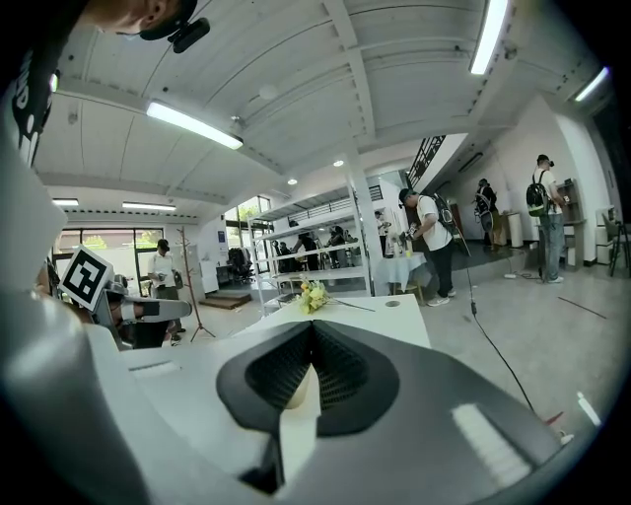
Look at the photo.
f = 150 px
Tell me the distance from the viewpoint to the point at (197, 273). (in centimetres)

Maybe 379 cm.

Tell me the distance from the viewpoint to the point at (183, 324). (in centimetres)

Maybe 227 cm.

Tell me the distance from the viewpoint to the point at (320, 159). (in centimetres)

Maybe 245 cm.

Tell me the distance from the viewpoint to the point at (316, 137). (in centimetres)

Maybe 209 cm.

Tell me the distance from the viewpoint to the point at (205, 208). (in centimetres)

Maybe 377 cm.

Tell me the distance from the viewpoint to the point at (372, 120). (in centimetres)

Maybe 161 cm.

